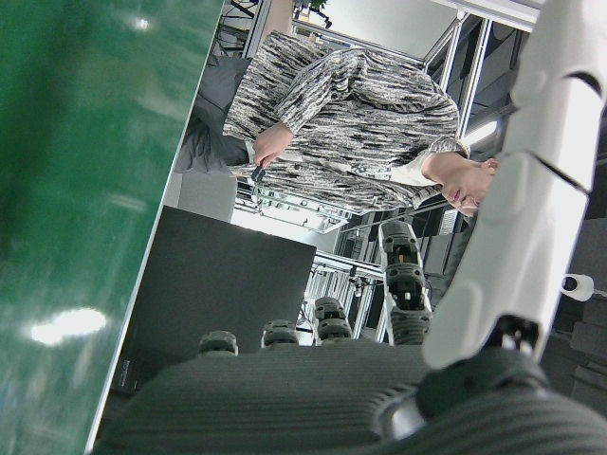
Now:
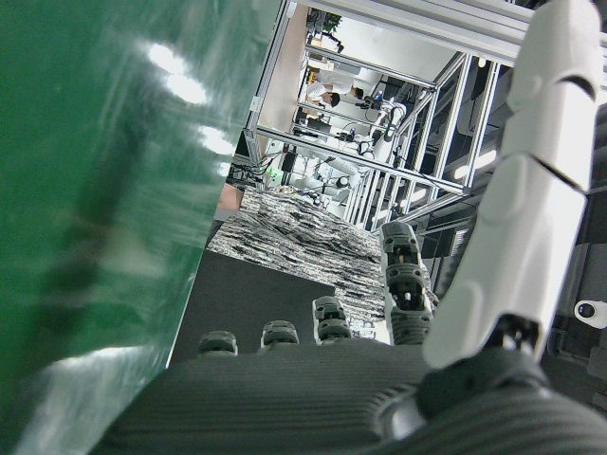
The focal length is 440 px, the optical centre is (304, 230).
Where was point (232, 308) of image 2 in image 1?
[215, 269]
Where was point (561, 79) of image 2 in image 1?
moved
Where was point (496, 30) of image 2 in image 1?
out of view
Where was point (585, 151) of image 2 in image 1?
on the gripper
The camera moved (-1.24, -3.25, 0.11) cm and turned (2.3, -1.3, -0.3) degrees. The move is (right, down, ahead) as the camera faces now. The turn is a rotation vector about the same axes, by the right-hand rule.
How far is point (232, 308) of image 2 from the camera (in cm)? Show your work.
Match in image 1: (215, 269)
Lens distortion: small
Without the rotation = (215, 269) rotated by (-2.3, 1.3, 0.3) degrees = (225, 286)
Shift in y = 286 − 308 = -22 px
Pixels from centre = 286 − 230 = 56 px
Depth = (focal length × move down − pixels from centre × move ahead) ÷ shift = (440 × (-3.25) − 56 × 0.11) ÷ (-22) = (-1430 − 6.16) ÷ (-22) = -1436.16 ÷ (-22) = 65.3 cm
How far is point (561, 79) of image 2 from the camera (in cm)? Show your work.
Match in image 1: it moved, so can't triangulate
Depth ≈ 8.2 cm
